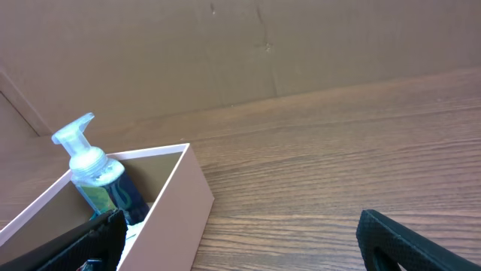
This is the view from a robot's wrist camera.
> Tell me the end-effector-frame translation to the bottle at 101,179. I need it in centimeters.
17.5cm to the left / 10.8cm down / 18.2cm forward
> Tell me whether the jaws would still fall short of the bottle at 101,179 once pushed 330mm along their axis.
no
